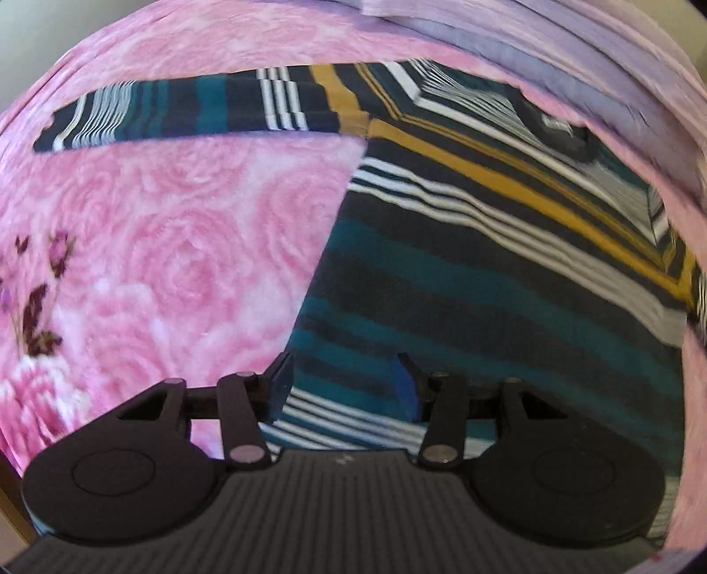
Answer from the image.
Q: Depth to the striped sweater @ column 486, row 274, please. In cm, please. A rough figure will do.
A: It's about 23 cm away.
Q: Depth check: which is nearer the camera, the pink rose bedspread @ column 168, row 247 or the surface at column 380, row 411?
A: It's the surface at column 380, row 411.
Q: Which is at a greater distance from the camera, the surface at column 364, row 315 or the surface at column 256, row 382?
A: My answer is the surface at column 364, row 315.
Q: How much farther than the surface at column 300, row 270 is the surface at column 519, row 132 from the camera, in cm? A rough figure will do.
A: 11 cm.
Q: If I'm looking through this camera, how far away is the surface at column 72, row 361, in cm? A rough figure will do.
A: Its depth is about 17 cm.
